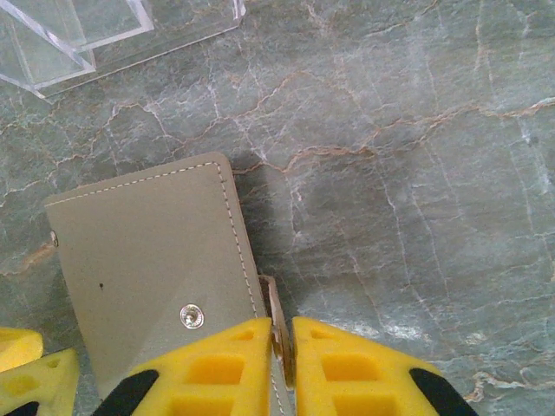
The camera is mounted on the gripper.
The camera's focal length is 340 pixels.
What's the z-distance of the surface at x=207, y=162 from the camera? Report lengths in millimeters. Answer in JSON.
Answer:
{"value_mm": 107}
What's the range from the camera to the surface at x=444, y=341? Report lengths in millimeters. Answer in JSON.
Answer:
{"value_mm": 116}
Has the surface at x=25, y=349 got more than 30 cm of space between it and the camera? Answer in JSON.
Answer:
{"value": false}
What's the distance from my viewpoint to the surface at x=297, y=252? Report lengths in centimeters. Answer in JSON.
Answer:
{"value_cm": 12.4}
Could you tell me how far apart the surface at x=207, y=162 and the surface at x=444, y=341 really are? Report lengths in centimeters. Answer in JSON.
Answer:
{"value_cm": 10.1}
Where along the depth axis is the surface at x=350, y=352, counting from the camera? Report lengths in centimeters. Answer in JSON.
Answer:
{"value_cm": 7.1}
